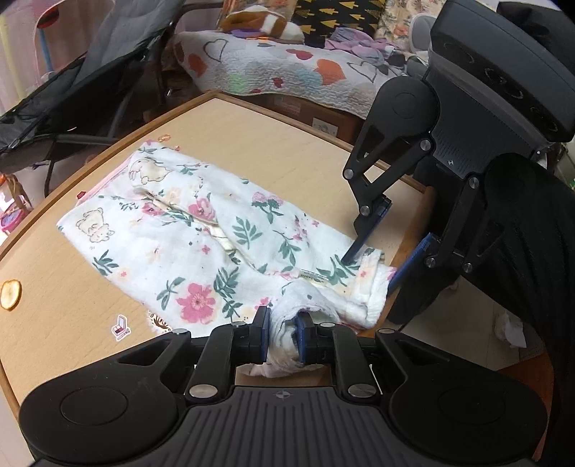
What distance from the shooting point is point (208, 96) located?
0.383 metres

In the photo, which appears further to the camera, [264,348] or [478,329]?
[478,329]

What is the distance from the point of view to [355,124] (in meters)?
0.983

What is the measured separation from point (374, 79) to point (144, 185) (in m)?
0.808

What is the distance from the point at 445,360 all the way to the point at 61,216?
1.193ft

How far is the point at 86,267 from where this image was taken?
0.206 m

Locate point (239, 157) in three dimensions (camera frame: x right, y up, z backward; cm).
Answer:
(-5.3, 10.8, -30.1)

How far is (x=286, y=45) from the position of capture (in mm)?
808

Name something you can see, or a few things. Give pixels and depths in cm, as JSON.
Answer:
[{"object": "worktop", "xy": [251, 136], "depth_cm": 32.8}]

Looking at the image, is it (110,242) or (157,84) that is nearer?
(110,242)

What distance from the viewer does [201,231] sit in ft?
0.644

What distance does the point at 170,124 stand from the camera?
13.43 inches

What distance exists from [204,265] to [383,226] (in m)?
0.175

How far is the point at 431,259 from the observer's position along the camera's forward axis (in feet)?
0.504

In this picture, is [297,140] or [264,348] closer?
[264,348]

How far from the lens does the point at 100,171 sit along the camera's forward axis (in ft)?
0.915

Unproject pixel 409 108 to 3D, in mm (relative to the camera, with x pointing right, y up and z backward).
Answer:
(75, 84, -132)

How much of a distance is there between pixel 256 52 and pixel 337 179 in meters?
0.803
